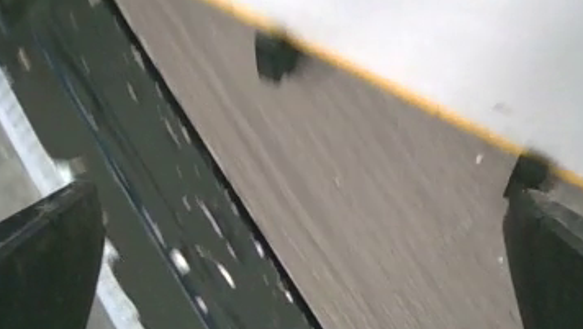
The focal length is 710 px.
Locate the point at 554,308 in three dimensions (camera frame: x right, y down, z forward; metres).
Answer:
(0.045, 0.024, 0.120)

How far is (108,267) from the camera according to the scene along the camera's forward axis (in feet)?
1.532

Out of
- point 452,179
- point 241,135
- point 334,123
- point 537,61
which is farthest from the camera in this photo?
point 241,135

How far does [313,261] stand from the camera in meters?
0.395

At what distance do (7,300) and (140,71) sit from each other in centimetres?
34.4

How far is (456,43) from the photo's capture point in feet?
0.900

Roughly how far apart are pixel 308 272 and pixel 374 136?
0.284 ft

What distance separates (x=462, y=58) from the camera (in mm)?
279

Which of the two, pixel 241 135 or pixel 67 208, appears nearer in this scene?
pixel 67 208

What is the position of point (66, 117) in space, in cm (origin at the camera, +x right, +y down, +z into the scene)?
(-14.8, -3.2, 47.1)

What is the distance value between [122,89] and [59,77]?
53 millimetres

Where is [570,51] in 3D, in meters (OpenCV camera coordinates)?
(0.095, -0.039, 0.236)

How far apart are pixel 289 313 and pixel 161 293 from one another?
0.293 ft

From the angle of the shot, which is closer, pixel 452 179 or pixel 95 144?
pixel 452 179

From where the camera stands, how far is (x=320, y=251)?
392mm

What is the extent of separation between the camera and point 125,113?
447 millimetres

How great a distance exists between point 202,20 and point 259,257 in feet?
0.464

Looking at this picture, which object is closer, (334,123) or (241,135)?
(334,123)

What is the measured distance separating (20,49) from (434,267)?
314 mm

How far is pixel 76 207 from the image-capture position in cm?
13.6

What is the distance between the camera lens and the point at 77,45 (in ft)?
1.510

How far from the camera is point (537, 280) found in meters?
0.128

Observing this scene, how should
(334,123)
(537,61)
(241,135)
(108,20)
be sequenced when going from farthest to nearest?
(108,20) > (241,135) > (334,123) > (537,61)
